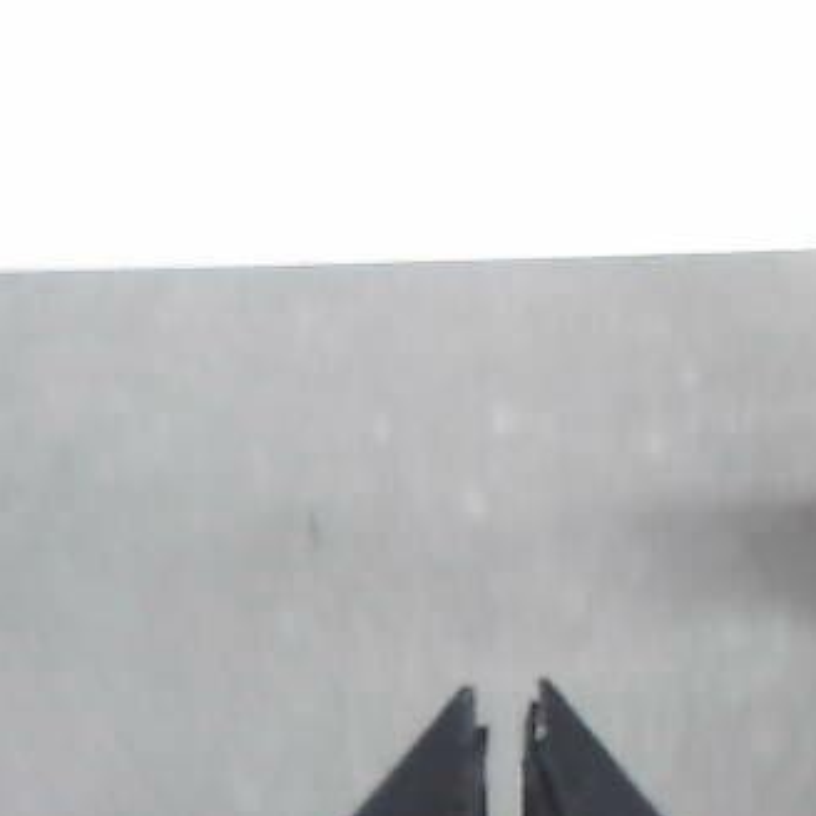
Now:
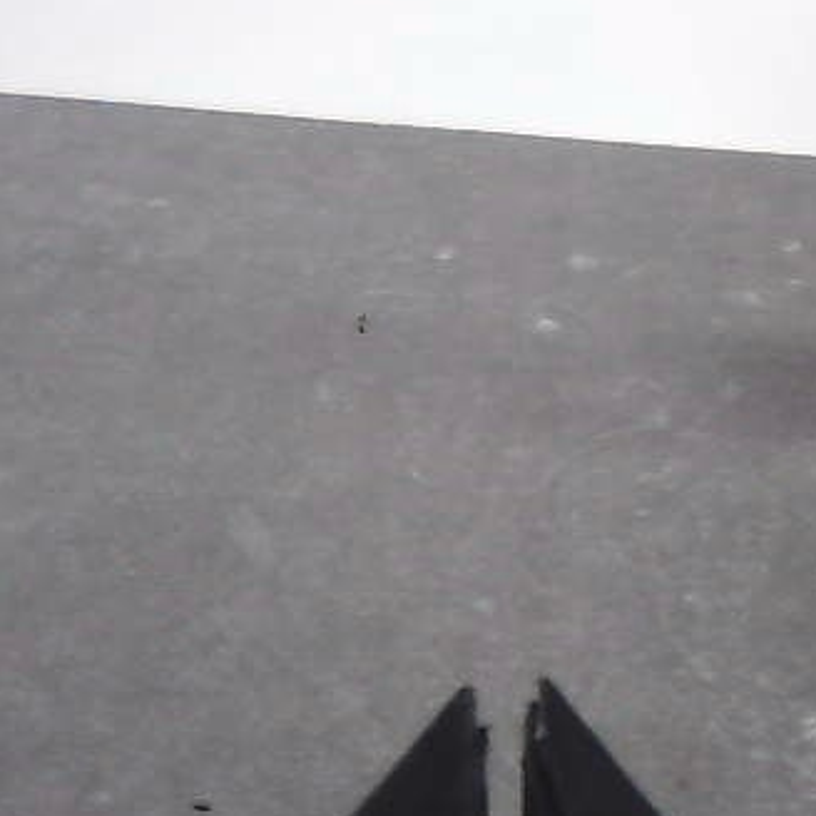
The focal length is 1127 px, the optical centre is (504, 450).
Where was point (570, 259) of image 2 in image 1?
[493, 420]
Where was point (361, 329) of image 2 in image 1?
[312, 529]
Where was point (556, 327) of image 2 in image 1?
[483, 503]
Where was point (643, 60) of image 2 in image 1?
[544, 190]
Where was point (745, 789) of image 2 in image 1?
out of view
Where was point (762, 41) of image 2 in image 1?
[651, 163]
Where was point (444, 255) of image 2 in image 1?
[380, 432]
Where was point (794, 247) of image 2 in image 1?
[691, 374]
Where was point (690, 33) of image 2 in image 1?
[584, 163]
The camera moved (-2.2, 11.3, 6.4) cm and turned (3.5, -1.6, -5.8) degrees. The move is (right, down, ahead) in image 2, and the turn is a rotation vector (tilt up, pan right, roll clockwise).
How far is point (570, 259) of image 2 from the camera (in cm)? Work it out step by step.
In image 1: (493, 420)
Lens distortion: small
Corrected for the turn = (493, 420) rotated by (-3.5, 1.6, 5.8) degrees = (524, 489)
Shift in y = 489 - 259 = 230 px
Pixels from centre = 489 - 450 = 39 px
Depth = (focal length × move down - pixels from centre × move ahead) / shift = (1127 × 11.3 - 39 × 6.4) / 230 = (12735.1 - 249.6) / 230 = 12485.5 / 230 = 54.3 cm
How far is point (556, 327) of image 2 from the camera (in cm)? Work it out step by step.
In image 1: (483, 503)
Lens distortion: small
Corrected for the turn = (483, 503) rotated by (-3.5, 1.6, 5.8) degrees = (506, 571)
Shift in y = 571 - 327 = 244 px
Pixels from centre = 571 - 450 = 121 px
Depth = (focal length × move down - pixels from centre × move ahead) / shift = (1127 × 11.3 - 121 × 6.4) / 244 = (12735.1 - 774.4) / 244 = 11960.7 / 244 = 49.0 cm
